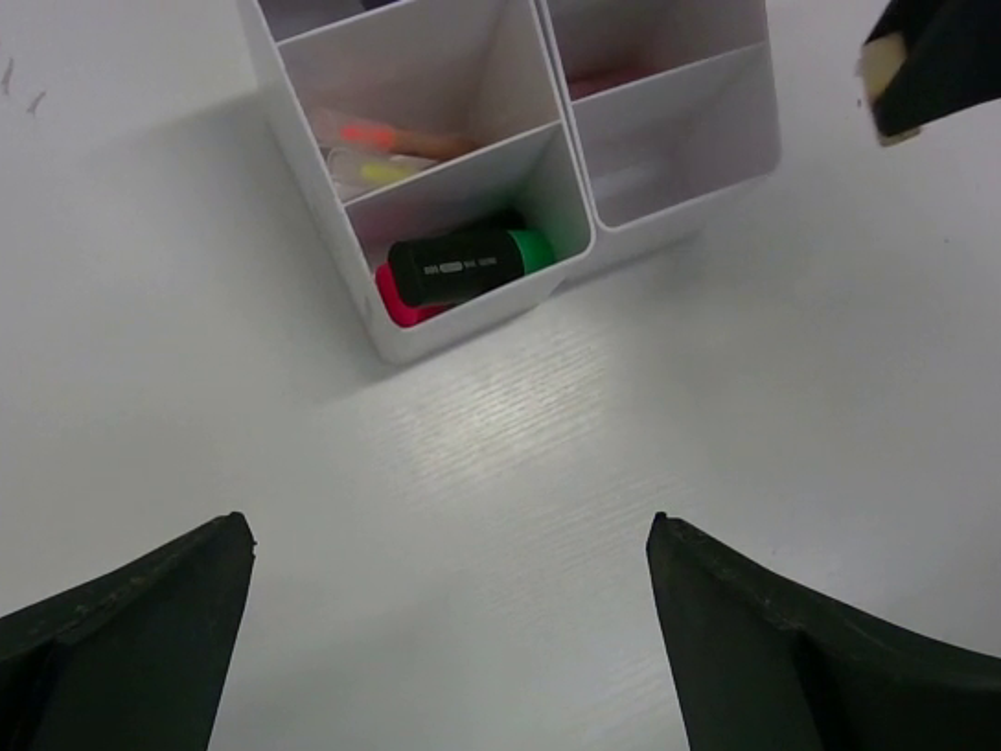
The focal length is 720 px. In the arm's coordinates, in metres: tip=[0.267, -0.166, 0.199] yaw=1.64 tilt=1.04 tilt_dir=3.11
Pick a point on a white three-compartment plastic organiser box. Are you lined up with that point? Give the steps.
White three-compartment plastic organiser box: at (606, 120)
Where the gripper would land, going straight down: (397, 550)
Offset right in the picture ≈ 0.083 m
Offset up in the picture ≈ 0.178 m
Picture right, in the arm's axes = (cos(yaw), sin(yaw)) = (cos(1.64), sin(1.64)) = (-0.069, 0.998)
Picture up, in the arm's axes = (-sin(yaw), cos(yaw)) = (-0.998, -0.069)
Move = offset right * picture right + offset up * picture up = 0.083 * (-0.069, 0.998) + 0.178 * (-0.998, -0.069) = (-0.183, 0.071) m
Goal = tip + move = (0.267, -0.166) + (-0.183, 0.071) = (0.084, -0.095) m
Length of the move = sqrt((-0.183)^2 + 0.071^2) = 0.196 m
Lined up (within 0.02 m)? 0.196 >= 0.02, so no
